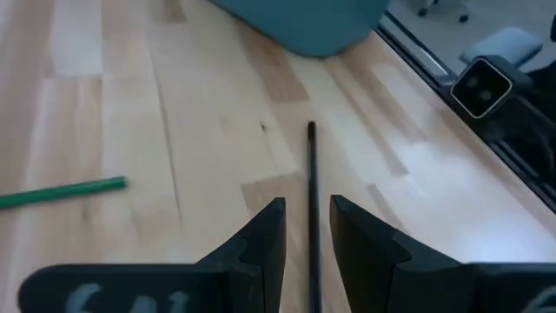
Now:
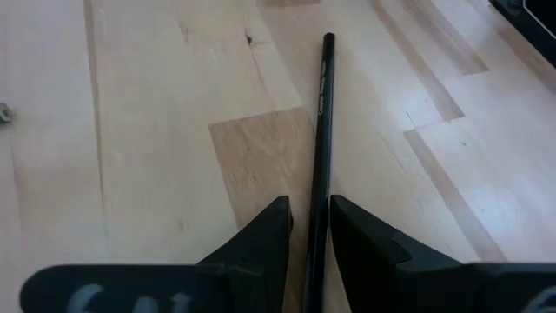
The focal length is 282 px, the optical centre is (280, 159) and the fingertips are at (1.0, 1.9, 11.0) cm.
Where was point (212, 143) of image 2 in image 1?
[243, 196]
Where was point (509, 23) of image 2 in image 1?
[445, 104]
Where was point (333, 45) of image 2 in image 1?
[314, 130]
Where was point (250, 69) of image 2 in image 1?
[264, 147]
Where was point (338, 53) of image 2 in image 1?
[319, 135]
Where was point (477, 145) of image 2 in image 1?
[417, 193]
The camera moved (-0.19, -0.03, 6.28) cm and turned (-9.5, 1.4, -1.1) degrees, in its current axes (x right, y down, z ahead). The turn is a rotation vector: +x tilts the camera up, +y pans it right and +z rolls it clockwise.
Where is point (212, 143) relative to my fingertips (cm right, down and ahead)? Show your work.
In image 1: (243, 196)
Lens distortion: small
With the camera's turn undone = (243, 196) rotated by (9.5, -1.4, 1.1) degrees = (236, 148)
Shift in x = 236 - 212 = 24 px
Pixels from centre = 236 - 280 = -44 px
Depth = (focal length * move right - pixels from centre * move ahead) / shift = (282 * (-0.19) - (-44) * 6.28) / 24 = (-53.58 - (-276.32)) / 24 = 222.74 / 24 = 9.3 cm
Right of the camera = (x - centre x) * depth / focal length = (212 - 280) * 9.3 / 282 = -2.2 cm
Down from the camera = (y - centre y) * depth / focal length = (143 - 159) * 9.3 / 282 = -0.5 cm
Offset = (right, down, depth) - fingertips = (-2.2, -0.5, 9.3) - (1.0, 1.9, 11.0) = (-3.2, -2.4, -1.7) cm
Would closing now pinch that exact spot? no
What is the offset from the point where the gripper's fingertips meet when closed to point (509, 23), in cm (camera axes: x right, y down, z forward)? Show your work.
In image 1: (445, 104)
Lens distortion: small
With the camera's turn undone = (445, 104) rotated by (9.5, -1.4, 1.1) degrees = (445, 58)
Shift in x = 445 - 509 = -64 px
Pixels from centre = 445 - 280 = 165 px
Depth = (focal length * move right - pixels from centre * move ahead) / shift = (282 * (-0.19) - 165 * 6.28) / (-64) = (-53.58 - 1036.2) / (-64) = -1089.78 / (-64) = 17.0 cm
Right of the camera ~ 14.0 cm
Down from the camera ~ -8.3 cm
Offset = (right, down, depth) - fingertips = (14.0, -8.3, 17.0) - (1.0, 1.9, 11.0) = (13.0, -10.2, 6.0) cm
Would closing now pinch that exact spot? no
